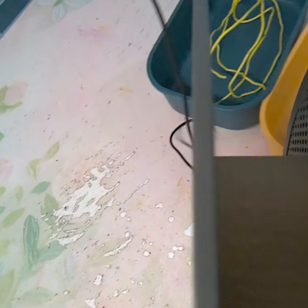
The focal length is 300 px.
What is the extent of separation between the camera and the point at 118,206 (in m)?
0.40

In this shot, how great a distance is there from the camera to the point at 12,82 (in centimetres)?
56.0

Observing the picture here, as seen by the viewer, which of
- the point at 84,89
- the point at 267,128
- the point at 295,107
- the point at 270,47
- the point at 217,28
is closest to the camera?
the point at 295,107

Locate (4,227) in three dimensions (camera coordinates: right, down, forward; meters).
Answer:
(-0.198, 0.096, 0.443)

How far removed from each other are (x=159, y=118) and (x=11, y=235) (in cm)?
24.8

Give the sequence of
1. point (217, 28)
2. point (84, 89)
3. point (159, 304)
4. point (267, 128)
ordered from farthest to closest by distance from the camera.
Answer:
point (84, 89) → point (217, 28) → point (159, 304) → point (267, 128)

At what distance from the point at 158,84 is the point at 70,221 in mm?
201

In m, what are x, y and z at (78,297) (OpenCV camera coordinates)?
(-0.087, 0.161, 0.370)

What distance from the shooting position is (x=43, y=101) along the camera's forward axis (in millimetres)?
520

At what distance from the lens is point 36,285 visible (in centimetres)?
39.3

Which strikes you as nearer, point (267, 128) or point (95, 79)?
point (267, 128)

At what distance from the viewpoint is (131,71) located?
493 millimetres

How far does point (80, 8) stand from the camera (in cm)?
59.0

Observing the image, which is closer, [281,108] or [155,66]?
[281,108]

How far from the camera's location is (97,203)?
414 mm

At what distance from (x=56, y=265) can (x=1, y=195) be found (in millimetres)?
138

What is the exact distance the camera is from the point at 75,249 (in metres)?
0.40

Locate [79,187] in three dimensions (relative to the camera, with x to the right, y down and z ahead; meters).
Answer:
(-0.097, 0.045, 0.433)

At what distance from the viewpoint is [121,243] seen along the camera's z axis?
38.0 centimetres

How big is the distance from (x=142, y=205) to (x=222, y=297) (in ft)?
1.02

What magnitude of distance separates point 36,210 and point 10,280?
3.42 inches

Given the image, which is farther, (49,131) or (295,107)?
(49,131)

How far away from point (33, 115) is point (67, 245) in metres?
0.21
